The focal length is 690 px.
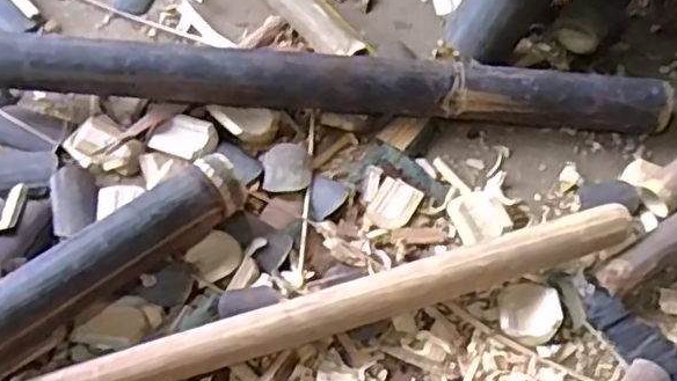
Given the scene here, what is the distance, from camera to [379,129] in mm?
707

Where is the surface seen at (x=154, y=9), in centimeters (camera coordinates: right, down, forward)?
(-19.8, -19.6, 78.1)

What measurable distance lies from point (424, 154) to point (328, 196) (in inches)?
4.36

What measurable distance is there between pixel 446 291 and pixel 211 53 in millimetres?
305

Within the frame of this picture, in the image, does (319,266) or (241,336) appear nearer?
(241,336)

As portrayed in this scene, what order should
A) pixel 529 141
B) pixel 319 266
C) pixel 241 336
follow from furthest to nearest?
pixel 529 141, pixel 319 266, pixel 241 336

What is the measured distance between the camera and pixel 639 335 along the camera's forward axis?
0.564 metres

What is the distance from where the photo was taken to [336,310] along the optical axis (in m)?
0.552

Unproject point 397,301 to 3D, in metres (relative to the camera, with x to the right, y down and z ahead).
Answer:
(0.049, 0.091, 0.561)

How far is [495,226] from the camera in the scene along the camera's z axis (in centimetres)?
63.4

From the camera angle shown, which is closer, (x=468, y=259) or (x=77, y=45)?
(x=468, y=259)

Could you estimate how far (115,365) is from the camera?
53.8 centimetres

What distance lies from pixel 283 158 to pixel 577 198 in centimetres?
29.0

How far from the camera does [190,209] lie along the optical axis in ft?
1.924

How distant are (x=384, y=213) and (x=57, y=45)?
334mm

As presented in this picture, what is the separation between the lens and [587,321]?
591 mm

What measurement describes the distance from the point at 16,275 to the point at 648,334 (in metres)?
0.513

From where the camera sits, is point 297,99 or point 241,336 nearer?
point 241,336

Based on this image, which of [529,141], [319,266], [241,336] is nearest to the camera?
[241,336]

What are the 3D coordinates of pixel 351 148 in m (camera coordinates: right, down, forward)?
(0.015, -0.041, 0.695)

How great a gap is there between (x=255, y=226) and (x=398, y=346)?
16.5cm

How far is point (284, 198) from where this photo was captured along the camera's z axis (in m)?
0.656

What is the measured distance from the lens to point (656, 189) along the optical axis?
2.063 ft
